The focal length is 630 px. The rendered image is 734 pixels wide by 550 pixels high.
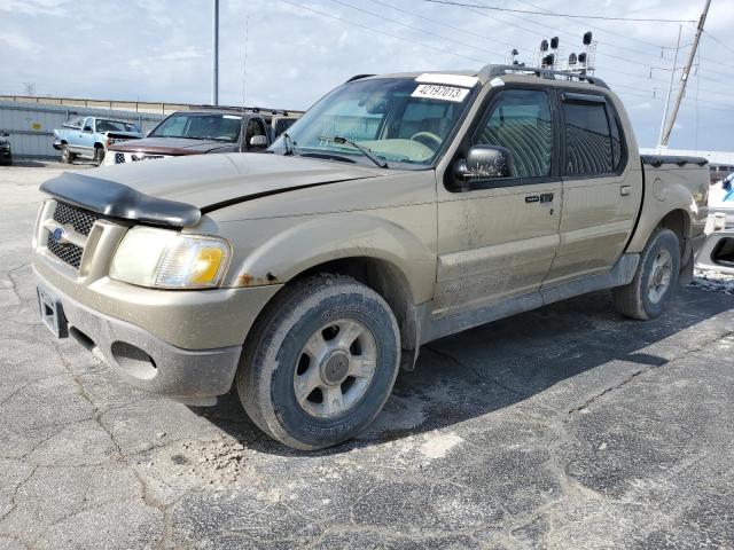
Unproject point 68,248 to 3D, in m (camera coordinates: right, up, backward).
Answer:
(-1.44, 0.13, -3.04)

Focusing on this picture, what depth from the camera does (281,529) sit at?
2490mm

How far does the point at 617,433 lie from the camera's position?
11.3 feet

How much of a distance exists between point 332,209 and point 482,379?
1.77m

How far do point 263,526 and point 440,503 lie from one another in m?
0.76

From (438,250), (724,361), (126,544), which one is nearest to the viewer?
(126,544)

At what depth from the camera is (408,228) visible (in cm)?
322

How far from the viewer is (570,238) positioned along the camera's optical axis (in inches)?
168

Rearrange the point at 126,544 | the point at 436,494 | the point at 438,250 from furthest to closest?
the point at 438,250
the point at 436,494
the point at 126,544

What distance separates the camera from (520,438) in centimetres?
333

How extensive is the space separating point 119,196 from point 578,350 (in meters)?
3.48

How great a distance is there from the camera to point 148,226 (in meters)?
2.66

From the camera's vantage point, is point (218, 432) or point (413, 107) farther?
point (413, 107)

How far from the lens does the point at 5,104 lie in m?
25.0

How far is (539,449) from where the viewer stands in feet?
10.5

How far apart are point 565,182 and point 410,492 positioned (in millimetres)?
2379

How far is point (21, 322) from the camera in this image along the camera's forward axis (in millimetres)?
4684

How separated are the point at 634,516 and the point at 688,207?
11.9 feet

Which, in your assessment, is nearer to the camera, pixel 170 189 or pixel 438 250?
pixel 170 189

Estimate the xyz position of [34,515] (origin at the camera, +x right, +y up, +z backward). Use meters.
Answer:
(-1.31, -0.95, -2.49)

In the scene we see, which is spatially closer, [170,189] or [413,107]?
[170,189]

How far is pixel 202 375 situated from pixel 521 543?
4.76 feet

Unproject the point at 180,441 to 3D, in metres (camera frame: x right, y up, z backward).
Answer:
(-0.92, -0.82, -3.11)
